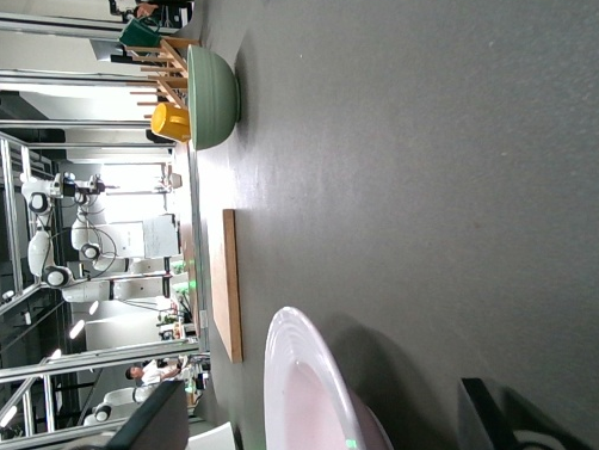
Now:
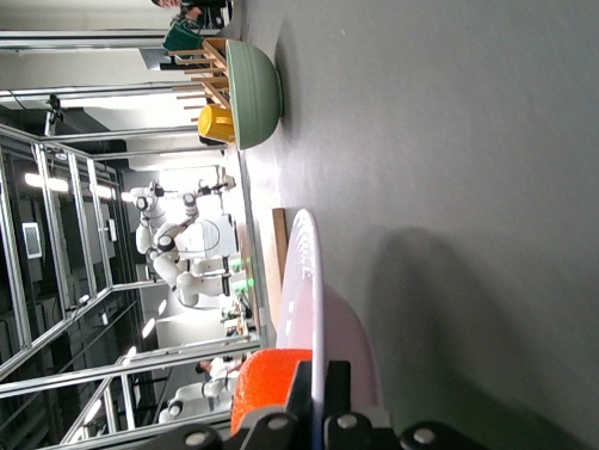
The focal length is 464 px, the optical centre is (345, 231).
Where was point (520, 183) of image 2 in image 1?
[429, 193]
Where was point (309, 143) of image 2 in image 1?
[263, 150]
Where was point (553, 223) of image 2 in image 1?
[448, 224]
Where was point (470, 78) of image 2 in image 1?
[398, 110]
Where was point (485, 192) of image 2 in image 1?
[404, 200]
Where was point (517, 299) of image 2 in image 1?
[423, 282]
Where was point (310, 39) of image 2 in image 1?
[271, 56]
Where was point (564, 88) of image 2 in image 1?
[458, 127]
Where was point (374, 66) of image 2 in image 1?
[325, 89]
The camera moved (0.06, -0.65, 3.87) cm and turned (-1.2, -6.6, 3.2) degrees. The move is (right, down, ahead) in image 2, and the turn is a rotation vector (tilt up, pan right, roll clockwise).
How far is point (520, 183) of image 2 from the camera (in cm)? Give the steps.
Match in image 1: (429, 193)
Lens distortion: small
Corrected for the turn = (429, 193) rotated by (1.2, 6.6, -3.2) degrees = (483, 176)
Disparity in x = 483 − 520 = -37 px
Pixels from centre = 483 − 345 = 138 px
Depth = (focal length × move right − pixels from centre × move ahead) ÷ disparity = (464 × 0.06 − 138 × 3.87) ÷ (-37) = (27.84 − 534.06) ÷ (-37) = -506.22 ÷ (-37) = 13.7 cm
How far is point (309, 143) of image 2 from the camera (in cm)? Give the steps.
Match in image 1: (263, 150)
Lens distortion: small
Corrected for the turn = (263, 150) rotated by (1.2, 6.6, -3.2) degrees = (312, 144)
Disparity in x = 312 − 309 = 3 px, too small to triangulate
Depth ≈ 42.5 cm
